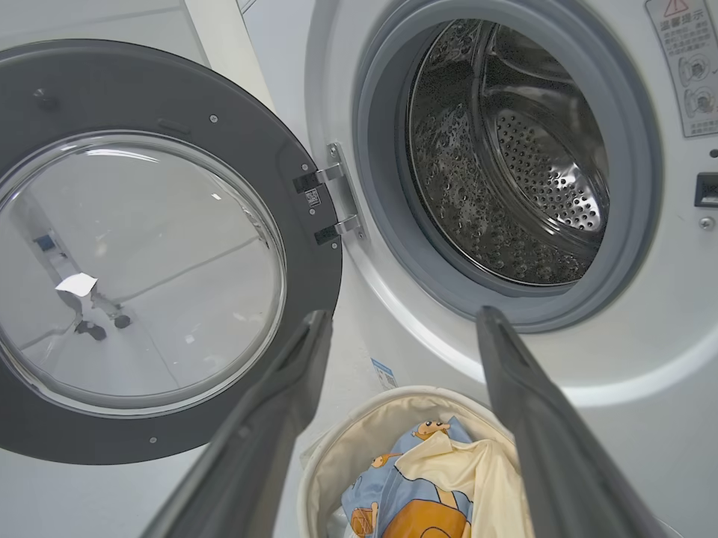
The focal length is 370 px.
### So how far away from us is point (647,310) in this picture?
About 26.3 centimetres.

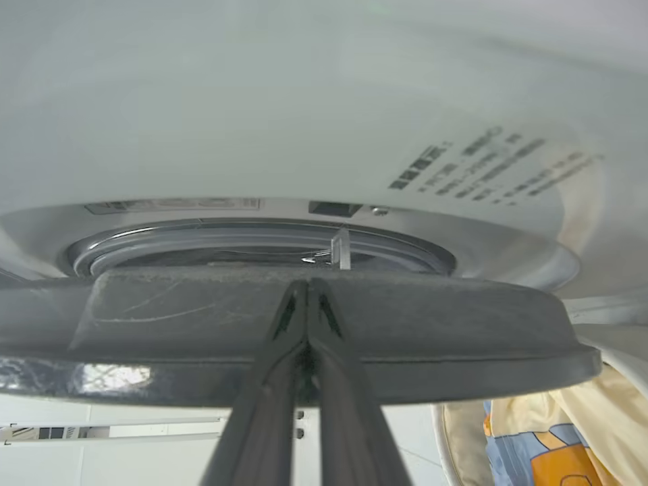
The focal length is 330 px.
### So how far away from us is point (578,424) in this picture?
About 31.0 centimetres.

